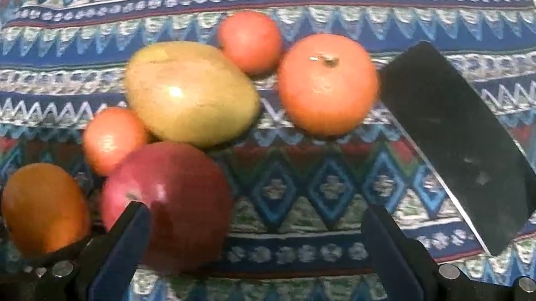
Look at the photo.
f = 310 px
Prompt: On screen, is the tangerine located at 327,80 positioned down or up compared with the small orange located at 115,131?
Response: up

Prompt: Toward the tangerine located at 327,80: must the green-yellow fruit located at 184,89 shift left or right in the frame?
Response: right

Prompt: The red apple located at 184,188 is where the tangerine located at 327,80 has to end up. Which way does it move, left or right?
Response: left

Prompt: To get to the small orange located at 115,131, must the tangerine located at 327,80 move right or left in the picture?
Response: left

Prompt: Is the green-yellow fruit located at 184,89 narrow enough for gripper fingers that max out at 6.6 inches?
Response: yes

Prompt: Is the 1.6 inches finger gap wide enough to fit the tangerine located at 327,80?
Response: no

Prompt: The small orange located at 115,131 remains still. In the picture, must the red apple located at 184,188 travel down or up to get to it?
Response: up

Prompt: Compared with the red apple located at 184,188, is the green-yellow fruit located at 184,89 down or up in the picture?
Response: up

